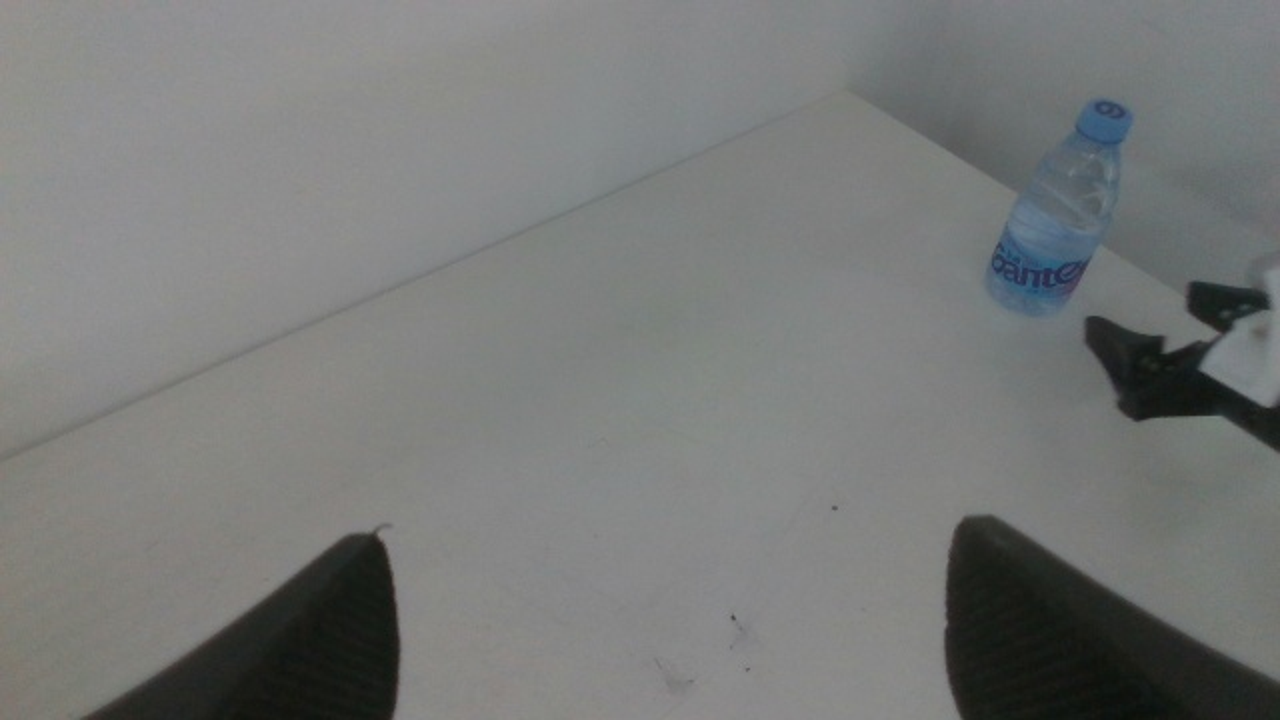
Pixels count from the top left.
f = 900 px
<question>I need the length of the bottle. Tell me briefly.</question>
<answer>About 16.1 centimetres, I think.</answer>
<question>How wide is the bottle from the gripper's point of view? Tell me briefly.</question>
<answer>Probably around 6.2 centimetres.</answer>
<question>i need the depth for the bottle
Answer in a sentence.</question>
<answer>It's about 61.8 centimetres away.</answer>
